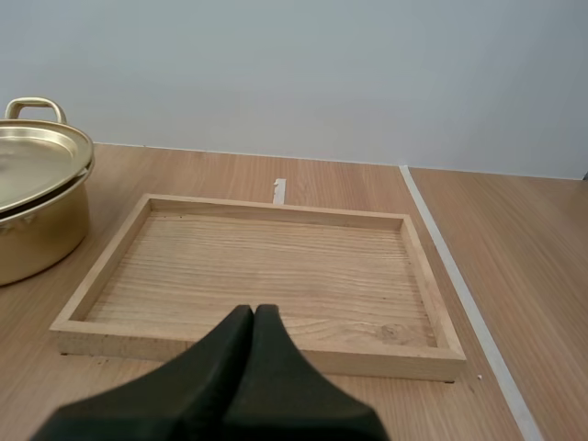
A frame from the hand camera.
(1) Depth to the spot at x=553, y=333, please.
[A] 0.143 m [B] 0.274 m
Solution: B
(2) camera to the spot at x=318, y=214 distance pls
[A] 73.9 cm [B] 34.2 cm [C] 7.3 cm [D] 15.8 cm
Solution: B
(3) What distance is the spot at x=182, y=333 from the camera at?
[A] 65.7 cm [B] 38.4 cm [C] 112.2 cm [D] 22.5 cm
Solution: D
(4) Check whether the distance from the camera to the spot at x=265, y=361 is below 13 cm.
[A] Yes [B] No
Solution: A
